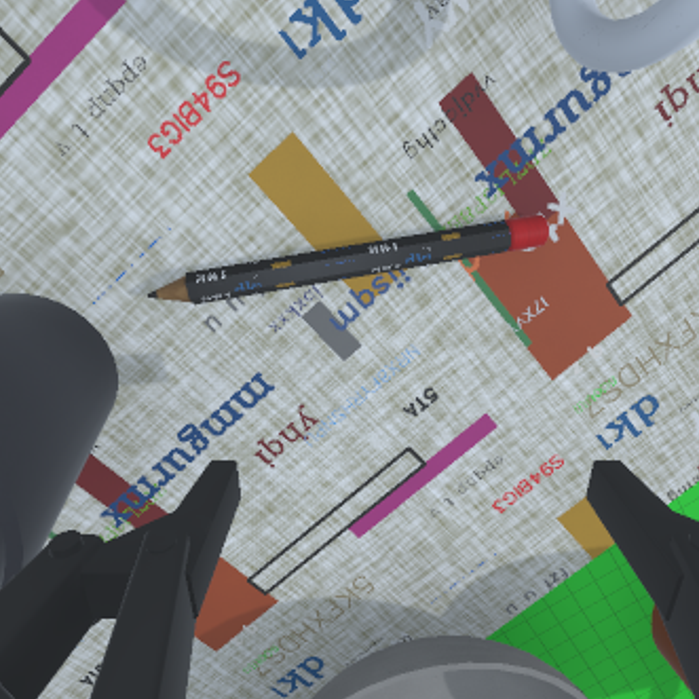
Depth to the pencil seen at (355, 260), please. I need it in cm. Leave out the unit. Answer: 15.1
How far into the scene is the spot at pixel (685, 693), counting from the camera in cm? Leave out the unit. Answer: 24.2
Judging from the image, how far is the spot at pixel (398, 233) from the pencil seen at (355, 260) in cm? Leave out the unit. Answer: 1.9
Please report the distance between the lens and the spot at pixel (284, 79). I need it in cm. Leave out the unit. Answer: 14.4
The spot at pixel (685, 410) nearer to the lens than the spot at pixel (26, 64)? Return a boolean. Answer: false
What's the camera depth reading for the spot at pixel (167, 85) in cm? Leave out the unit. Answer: 14.2
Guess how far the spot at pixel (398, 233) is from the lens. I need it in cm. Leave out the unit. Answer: 15.9
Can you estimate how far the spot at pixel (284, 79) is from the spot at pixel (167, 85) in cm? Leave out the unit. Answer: 3.3
